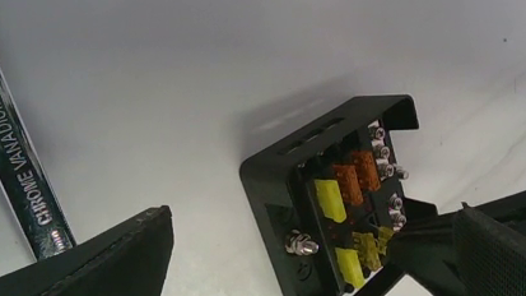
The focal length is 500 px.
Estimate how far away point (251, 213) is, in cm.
22.4
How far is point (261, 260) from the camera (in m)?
0.23
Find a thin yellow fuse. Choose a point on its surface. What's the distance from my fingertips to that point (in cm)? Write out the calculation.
Where the fingertips would meet: at (291, 212), depth ≈ 15.0 cm
Thin yellow fuse: at (327, 189), depth ≈ 21.2 cm
Forward = object depth − fingertip depth = 21.2 − 15.0 = 6.2 cm
Right of the fingertips ≈ 1.3 cm
Down from the fingertips ≈ -0.2 cm
Distance = √(forward² + right² + down²) = √(6.2² + 1.3² + (-0.2)²) = 6.3 cm
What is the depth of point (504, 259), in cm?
11.0
